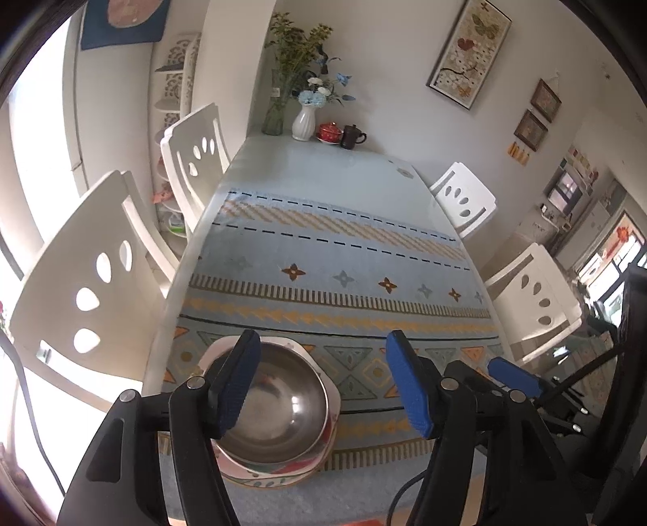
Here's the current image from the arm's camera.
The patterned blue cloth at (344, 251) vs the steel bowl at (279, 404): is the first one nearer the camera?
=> No.
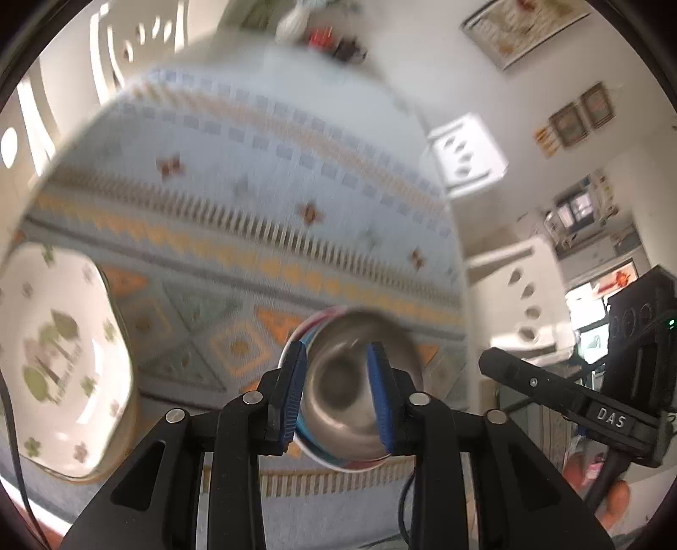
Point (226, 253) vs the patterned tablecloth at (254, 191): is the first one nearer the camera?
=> Yes.
